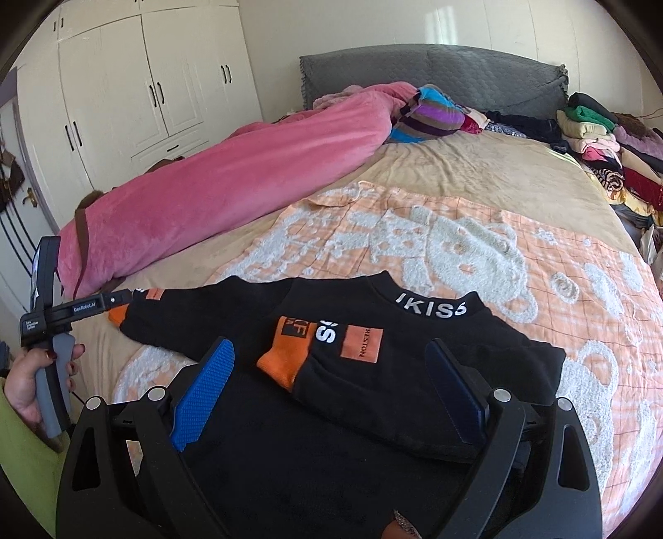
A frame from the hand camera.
From the surface at (x=260, y=339) to the surface at (x=287, y=365) it is 2.5 inches.
The surface at (x=434, y=265) and the surface at (x=456, y=101) sit about 65.5 inches from each other.
Of the surface at (x=360, y=131) and the surface at (x=209, y=299), the lower depth value goes to the surface at (x=209, y=299).
The vector from the surface at (x=209, y=299) to the surface at (x=360, y=131) has a length of 26.7 inches.
The surface at (x=260, y=339) sits deeper in the scene than the surface at (x=287, y=365), by 1.8 inches.
In camera coordinates, the surface at (x=351, y=419) has a depth of 8.2 inches.
From the camera's viewpoint, the closer of the surface at (x=456, y=101) and the surface at (x=434, y=265) is the surface at (x=434, y=265).
